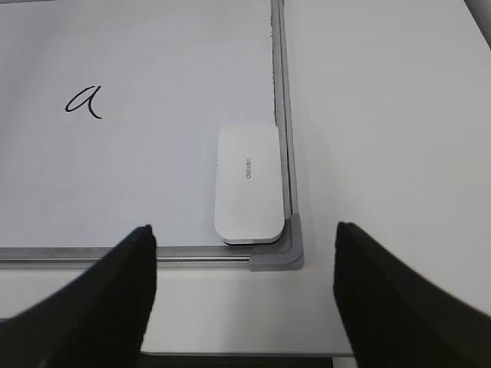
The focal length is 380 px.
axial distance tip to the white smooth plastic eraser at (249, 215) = 18.1 cm.
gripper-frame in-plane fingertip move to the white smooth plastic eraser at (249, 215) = Right: 0.8 cm, down: 9.8 cm.
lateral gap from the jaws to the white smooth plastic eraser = Right: 0.8 cm.
